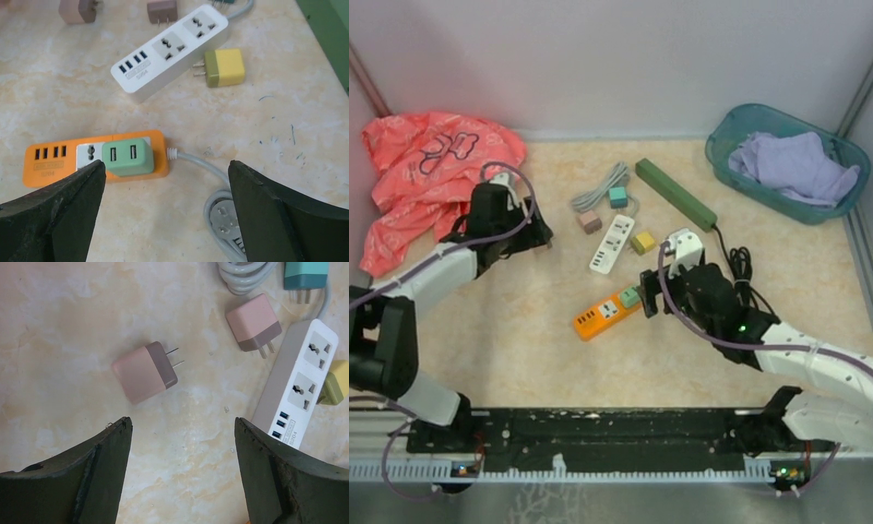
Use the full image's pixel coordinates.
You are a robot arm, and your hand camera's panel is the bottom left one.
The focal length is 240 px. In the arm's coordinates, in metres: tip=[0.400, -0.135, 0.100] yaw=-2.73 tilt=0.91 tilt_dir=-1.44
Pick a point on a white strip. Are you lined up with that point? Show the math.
White strip: pixel (297, 384)
Going straight down, the gripper lands at: (154, 412)
Offset right in the picture ≈ 0.148 m
Offset up in the picture ≈ 0.027 m
Picture right, in the arm's axes = (cos(yaw), sin(yaw)) = (cos(-2.73), sin(-2.73)) = (-0.916, -0.400)
Picture up, in the arm's axes = (-sin(yaw), cos(yaw)) = (0.400, -0.916)
Move = offset right * picture right + offset up * picture up = 0.148 * (-0.916, -0.400) + 0.027 * (0.400, -0.916) = (-0.125, -0.084) m
Goal = tip + move = (0.400, -0.135) + (-0.125, -0.084) = (0.275, -0.219) m
Distance to move = sqrt((-0.125)^2 + (-0.084)^2) = 0.151 m
Lined up (within 0.02 m)? 0.151 >= 0.02, so no
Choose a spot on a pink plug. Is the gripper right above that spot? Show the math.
Pink plug: pixel (144, 373)
Going straight down, the gripper lands at: (154, 412)
Offset right in the picture ≈ -0.014 m
Offset up in the picture ≈ 0.036 m
Picture right, in the arm's axes = (cos(yaw), sin(yaw)) = (cos(-2.73), sin(-2.73)) = (-0.916, -0.400)
Picture up, in the arm's axes = (-sin(yaw), cos(yaw)) = (0.400, -0.916)
Move = offset right * picture right + offset up * picture up = -0.014 * (-0.916, -0.400) + 0.036 * (0.400, -0.916) = (0.027, -0.027) m
Goal = tip + move = (0.400, -0.135) + (0.027, -0.027) = (0.427, -0.162) m
Distance to move = sqrt(0.027^2 + (-0.027)^2) = 0.038 m
Lined up (within 0.02 m)? 0.038 >= 0.02, so no
